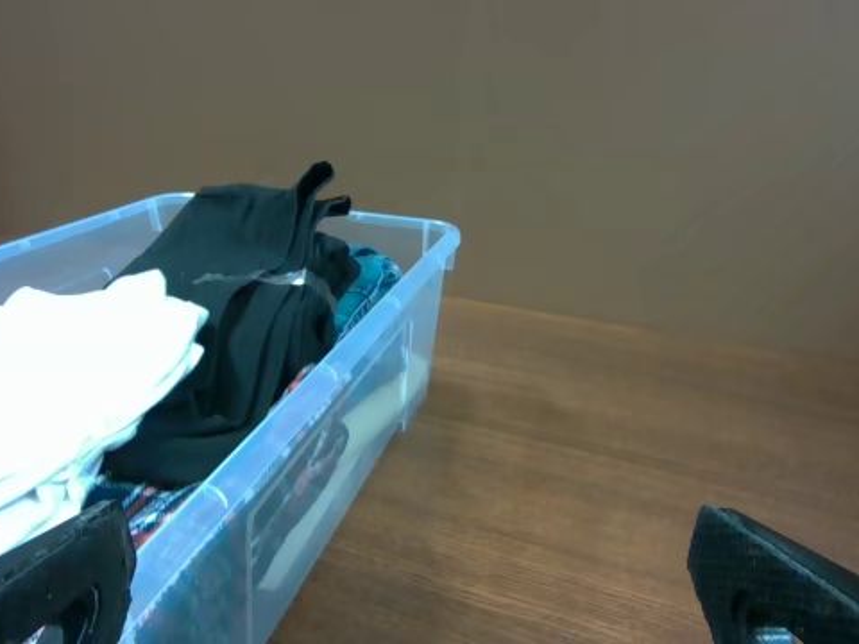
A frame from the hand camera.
Looking through the camera, the black garment at (246, 306) is about 12.7 inches away.
In this image, the black garment at (246, 306) sits on the gripper's left.
